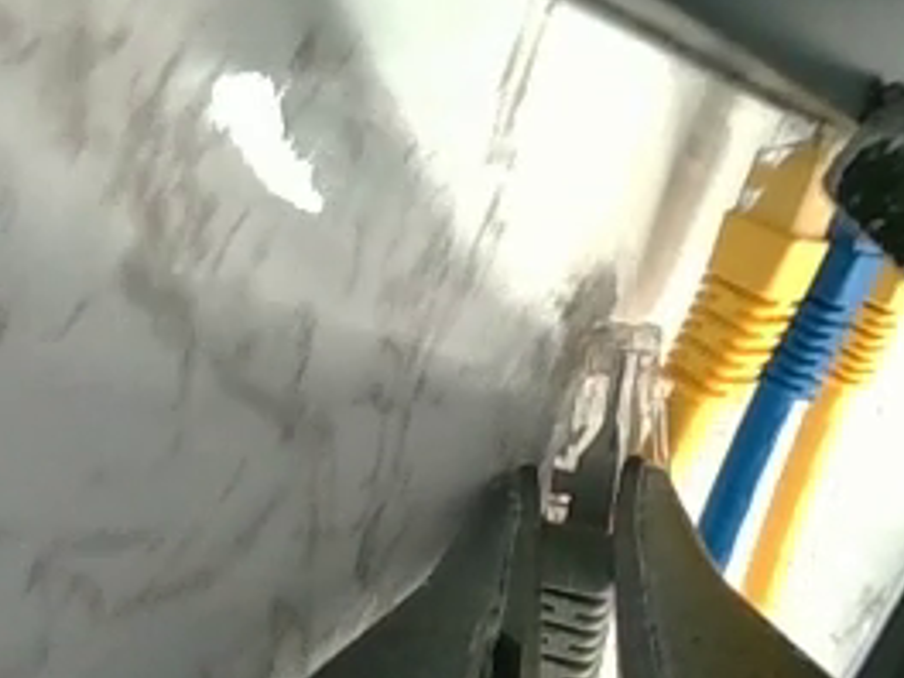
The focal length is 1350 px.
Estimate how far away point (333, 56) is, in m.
0.096
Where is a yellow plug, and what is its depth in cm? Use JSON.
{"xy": [768, 248], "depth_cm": 14.8}
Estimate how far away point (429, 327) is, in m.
0.122
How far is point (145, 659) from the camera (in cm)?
10.6
